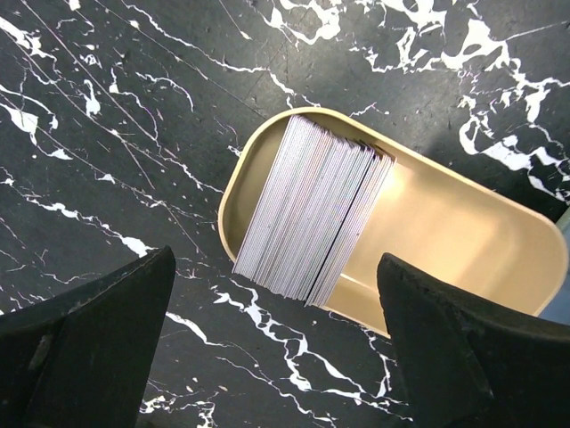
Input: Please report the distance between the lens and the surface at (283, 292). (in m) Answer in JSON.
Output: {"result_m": 0.184}
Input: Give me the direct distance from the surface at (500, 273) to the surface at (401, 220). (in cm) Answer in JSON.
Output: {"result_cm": 7.5}
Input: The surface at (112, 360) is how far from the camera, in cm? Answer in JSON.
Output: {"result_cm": 9.6}
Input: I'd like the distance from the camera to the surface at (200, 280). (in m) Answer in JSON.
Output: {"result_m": 0.253}
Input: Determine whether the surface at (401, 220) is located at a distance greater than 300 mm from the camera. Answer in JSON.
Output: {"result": false}
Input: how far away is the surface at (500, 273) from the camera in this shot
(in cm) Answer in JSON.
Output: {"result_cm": 22.7}
